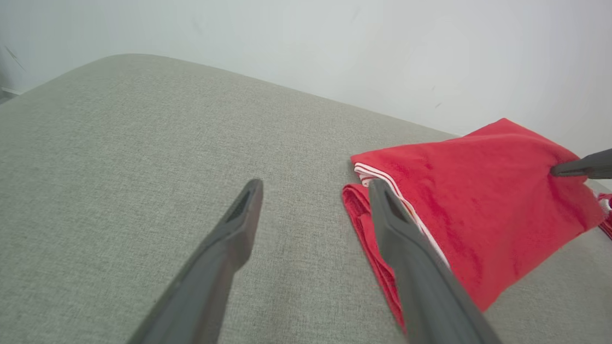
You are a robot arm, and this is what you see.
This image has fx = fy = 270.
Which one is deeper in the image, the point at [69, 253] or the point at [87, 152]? point at [87, 152]
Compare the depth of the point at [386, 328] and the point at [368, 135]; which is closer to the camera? point at [386, 328]
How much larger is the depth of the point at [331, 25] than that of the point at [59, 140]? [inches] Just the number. 11.8
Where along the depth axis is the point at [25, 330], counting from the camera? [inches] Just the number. 5.4
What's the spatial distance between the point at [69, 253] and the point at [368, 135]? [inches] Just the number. 12.6
